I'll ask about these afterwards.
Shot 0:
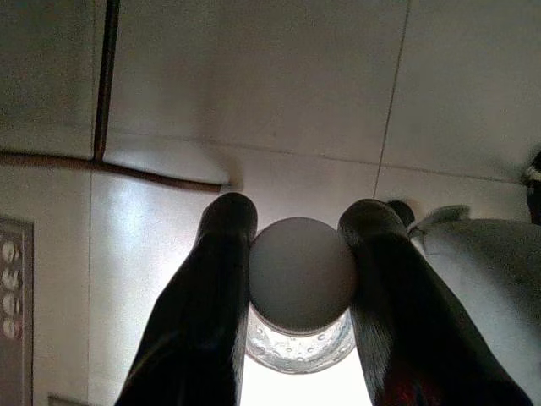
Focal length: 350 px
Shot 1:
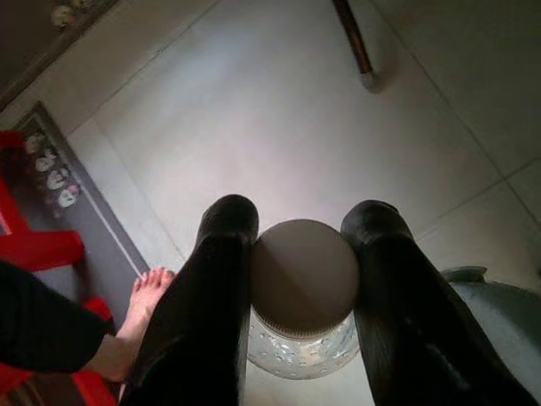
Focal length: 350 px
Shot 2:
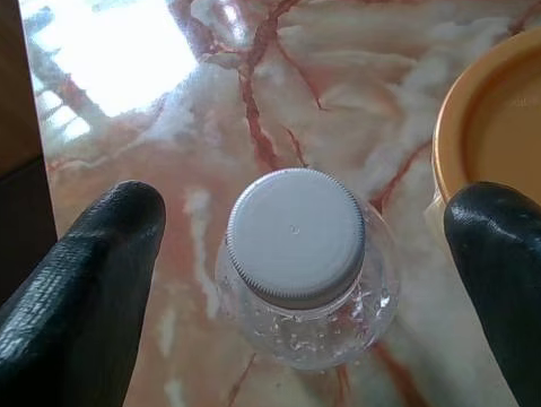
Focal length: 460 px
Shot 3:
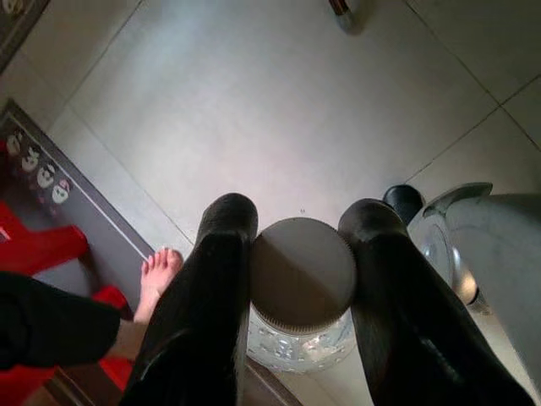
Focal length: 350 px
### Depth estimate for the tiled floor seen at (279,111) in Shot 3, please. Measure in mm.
Maybe 636 mm.

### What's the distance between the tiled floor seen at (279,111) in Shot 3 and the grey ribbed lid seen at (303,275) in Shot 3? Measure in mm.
About 584 mm.

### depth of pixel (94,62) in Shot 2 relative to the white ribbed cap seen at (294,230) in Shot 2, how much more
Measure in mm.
Looks like 240 mm.

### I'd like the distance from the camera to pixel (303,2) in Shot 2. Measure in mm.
Its depth is about 305 mm.

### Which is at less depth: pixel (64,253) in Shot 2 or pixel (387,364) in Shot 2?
Pixel (64,253) in Shot 2, it seems.

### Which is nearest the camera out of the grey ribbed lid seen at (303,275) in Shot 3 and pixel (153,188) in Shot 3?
The grey ribbed lid seen at (303,275) in Shot 3 is in front.

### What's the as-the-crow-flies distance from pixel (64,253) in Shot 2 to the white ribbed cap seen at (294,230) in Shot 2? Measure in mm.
About 42 mm, straight-line.

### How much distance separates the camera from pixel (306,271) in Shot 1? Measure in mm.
Estimated at 80 mm.

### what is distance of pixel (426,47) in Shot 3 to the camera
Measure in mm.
It's 558 mm away.

